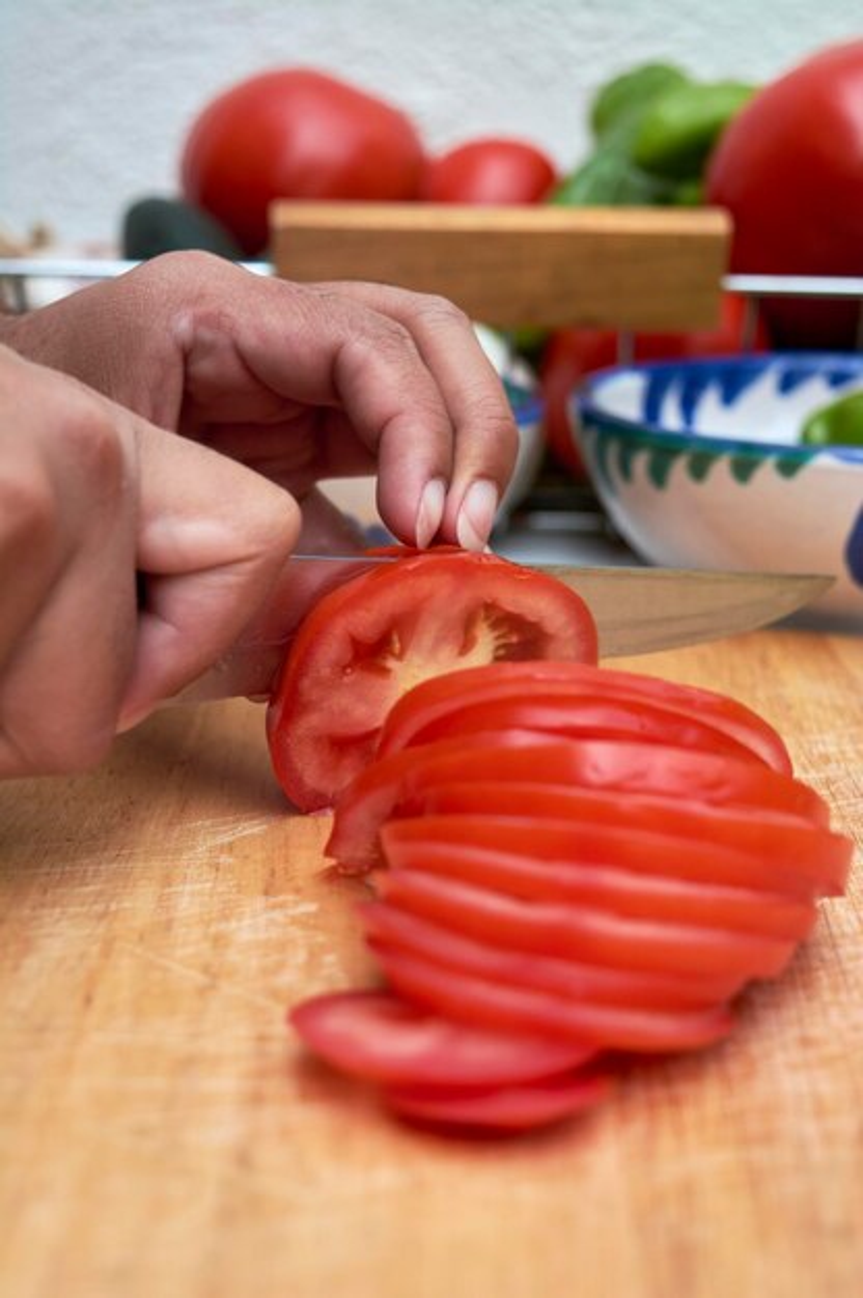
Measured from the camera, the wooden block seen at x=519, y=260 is 25.5 inches away.
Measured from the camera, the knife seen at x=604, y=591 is 19.2 inches away.
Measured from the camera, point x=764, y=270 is 26.8 inches away.
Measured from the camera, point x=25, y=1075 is 15.2 inches away.
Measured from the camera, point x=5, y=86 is 34.3 inches away.
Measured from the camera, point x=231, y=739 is 19.7 inches away.
